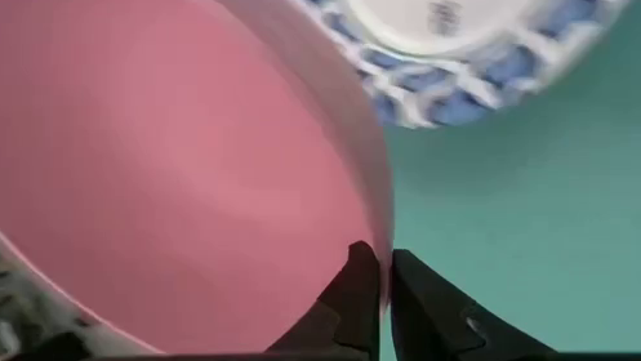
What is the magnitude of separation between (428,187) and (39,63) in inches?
8.23

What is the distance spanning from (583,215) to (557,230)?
0.051 ft

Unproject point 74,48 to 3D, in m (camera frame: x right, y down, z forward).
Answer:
(-0.080, -0.043, 0.142)

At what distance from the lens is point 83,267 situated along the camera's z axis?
0.16 m

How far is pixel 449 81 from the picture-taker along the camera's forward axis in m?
0.20

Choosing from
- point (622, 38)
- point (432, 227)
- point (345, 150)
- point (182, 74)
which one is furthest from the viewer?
point (432, 227)

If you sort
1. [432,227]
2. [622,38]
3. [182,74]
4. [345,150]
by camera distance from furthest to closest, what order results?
1. [432,227]
2. [622,38]
3. [182,74]
4. [345,150]

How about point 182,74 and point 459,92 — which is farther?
point 459,92

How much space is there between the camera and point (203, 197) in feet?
0.53

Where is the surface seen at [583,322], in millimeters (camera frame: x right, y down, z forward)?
(148, 80, 222)

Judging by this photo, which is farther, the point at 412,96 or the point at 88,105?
the point at 412,96

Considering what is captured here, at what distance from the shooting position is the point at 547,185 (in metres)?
0.22

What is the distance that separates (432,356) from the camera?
65mm

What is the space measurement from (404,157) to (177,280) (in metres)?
0.17

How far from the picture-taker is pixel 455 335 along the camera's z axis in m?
0.06

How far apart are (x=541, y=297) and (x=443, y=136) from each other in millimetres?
112

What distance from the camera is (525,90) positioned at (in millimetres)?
173

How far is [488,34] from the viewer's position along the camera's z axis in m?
0.21

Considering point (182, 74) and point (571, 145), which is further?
point (571, 145)

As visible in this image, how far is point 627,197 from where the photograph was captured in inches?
7.83

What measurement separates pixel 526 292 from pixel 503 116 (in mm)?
105

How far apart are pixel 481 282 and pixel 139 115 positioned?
214mm

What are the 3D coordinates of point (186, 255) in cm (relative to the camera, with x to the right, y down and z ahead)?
(-5.2, 2.9, 16.4)
